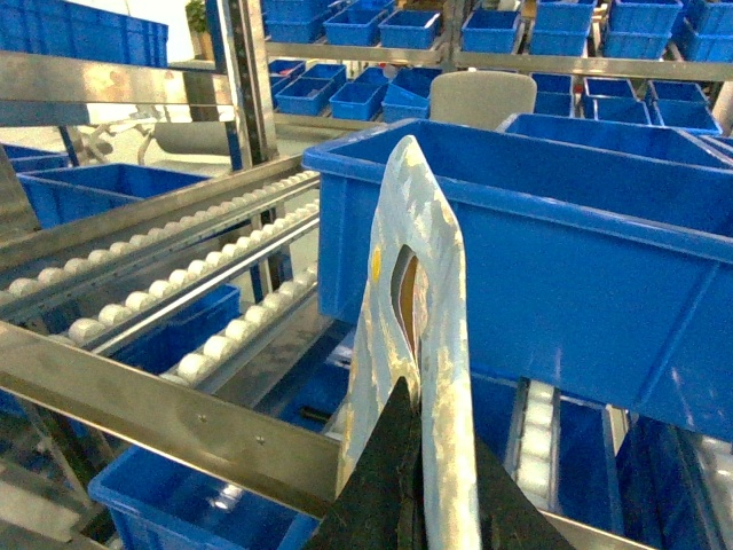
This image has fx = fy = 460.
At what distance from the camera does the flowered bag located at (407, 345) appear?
Close to 10.8 centimetres.
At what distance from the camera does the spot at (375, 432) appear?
Close to 7.7 centimetres.
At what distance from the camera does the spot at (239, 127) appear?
Close to 109.5 centimetres.
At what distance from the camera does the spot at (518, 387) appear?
Close to 48.7 centimetres.
